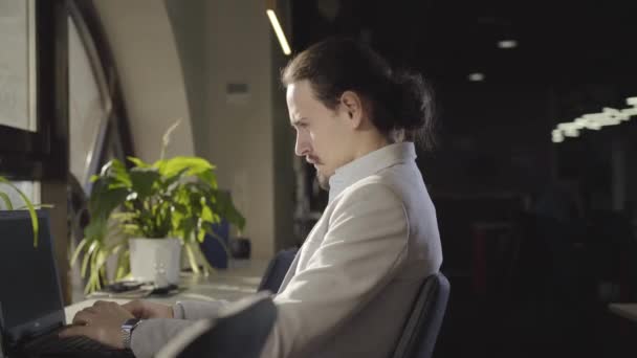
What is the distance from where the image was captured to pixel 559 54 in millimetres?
9391

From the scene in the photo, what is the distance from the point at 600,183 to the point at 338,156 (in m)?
8.18

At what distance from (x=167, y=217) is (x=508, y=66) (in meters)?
8.92

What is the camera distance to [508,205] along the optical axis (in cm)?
948

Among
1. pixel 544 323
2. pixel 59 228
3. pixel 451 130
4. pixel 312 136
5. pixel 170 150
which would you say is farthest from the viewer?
pixel 451 130

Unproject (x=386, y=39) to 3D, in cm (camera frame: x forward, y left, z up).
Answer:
(740, -79, 164)

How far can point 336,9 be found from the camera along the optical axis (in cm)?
620

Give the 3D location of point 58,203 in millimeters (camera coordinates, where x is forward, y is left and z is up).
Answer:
(2596, 1072, -101)

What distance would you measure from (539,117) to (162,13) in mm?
8770

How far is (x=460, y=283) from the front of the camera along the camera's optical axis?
8.82 meters

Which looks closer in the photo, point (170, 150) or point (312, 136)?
point (312, 136)

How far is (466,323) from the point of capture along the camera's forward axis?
19.6 ft

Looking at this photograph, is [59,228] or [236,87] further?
[236,87]

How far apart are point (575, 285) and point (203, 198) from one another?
6.36m

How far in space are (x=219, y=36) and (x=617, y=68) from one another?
6855mm

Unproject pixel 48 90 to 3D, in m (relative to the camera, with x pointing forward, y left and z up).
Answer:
(2.41, 1.03, 0.34)

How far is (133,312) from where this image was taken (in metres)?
1.40

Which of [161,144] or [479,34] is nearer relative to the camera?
[161,144]

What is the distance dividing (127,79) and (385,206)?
2.98 m

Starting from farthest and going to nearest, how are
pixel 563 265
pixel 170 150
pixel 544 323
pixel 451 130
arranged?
pixel 451 130
pixel 563 265
pixel 544 323
pixel 170 150

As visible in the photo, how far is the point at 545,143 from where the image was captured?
10547 millimetres

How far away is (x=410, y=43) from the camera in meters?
7.98

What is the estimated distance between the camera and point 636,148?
798 centimetres
